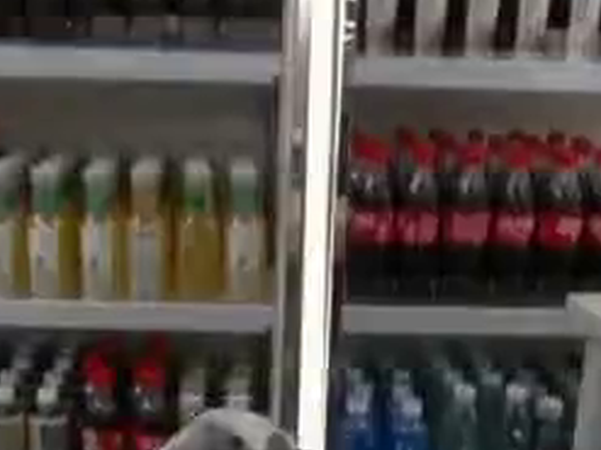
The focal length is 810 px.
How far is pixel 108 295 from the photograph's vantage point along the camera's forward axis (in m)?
1.164

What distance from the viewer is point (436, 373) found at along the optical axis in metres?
1.308

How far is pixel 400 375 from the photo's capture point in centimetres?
132.4

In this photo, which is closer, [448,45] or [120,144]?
[448,45]

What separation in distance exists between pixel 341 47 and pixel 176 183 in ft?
1.093

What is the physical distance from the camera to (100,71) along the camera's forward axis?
112.2cm

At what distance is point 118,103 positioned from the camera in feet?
4.846

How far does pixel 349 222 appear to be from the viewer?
46.18 inches

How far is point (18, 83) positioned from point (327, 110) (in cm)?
68.5

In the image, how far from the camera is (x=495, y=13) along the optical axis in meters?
1.197

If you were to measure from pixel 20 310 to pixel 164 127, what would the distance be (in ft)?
1.632

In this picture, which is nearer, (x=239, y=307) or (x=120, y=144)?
(x=239, y=307)

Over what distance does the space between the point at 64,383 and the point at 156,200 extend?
333 mm

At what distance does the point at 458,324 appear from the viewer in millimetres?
1190

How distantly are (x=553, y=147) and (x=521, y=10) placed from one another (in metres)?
0.258

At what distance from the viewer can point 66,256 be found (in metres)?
1.158

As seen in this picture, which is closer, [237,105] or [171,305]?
[171,305]

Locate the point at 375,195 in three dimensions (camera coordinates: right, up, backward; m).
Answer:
(0.106, 0.040, -1.187)

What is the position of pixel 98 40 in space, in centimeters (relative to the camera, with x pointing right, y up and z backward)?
(-29.5, 26.5, -117.2)

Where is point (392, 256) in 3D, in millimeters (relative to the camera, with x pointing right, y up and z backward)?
(135, -49, -1220)

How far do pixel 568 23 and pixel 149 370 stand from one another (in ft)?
2.639
